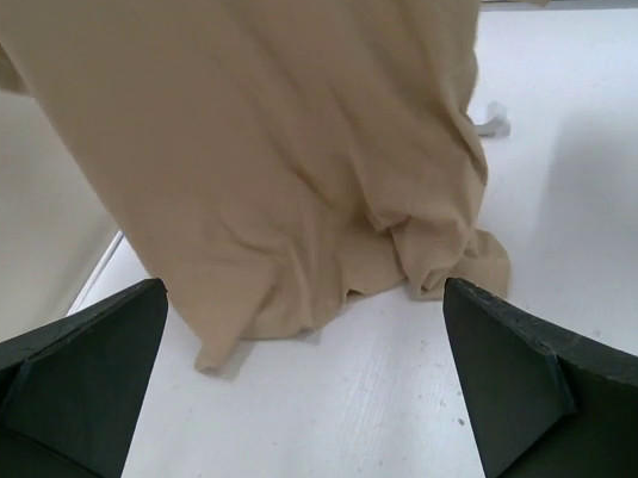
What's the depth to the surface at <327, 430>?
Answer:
434 millimeters
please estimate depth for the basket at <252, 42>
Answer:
Not in view
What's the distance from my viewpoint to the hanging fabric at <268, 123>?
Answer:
385 millimeters
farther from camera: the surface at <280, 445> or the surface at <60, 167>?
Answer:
The surface at <60, 167>
